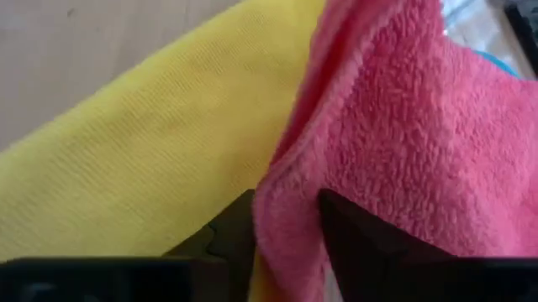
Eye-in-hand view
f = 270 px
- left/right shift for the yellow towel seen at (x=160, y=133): Left 2.0 inches.
